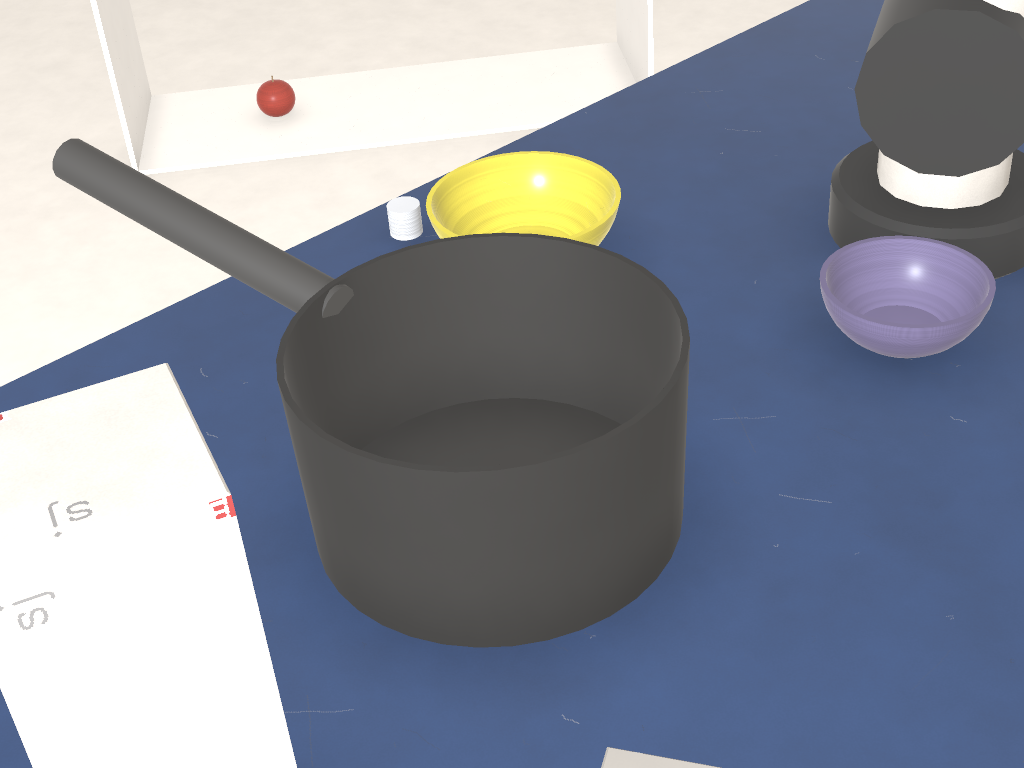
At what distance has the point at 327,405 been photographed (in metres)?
0.65

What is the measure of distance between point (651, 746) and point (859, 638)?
10.0 cm

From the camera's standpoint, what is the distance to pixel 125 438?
39.0 centimetres

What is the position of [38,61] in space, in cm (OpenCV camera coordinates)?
(-87.7, -59.7, 267.7)

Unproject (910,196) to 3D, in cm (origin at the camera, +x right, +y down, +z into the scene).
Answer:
(21.4, -10.1, 77.5)

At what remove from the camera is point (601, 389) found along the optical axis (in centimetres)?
68.8

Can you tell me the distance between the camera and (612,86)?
2.41 metres

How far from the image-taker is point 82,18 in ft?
9.30

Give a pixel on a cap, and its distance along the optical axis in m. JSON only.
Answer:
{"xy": [404, 218], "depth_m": 0.840}

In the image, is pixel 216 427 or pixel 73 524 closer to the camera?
pixel 73 524

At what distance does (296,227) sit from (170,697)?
69.42 inches

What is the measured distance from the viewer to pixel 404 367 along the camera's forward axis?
0.69m

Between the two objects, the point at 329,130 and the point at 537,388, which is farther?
the point at 329,130

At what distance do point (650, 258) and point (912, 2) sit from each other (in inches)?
7.69

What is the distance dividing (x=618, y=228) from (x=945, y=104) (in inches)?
8.00

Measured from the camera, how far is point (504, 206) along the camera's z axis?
847 mm

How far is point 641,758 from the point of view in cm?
45.6
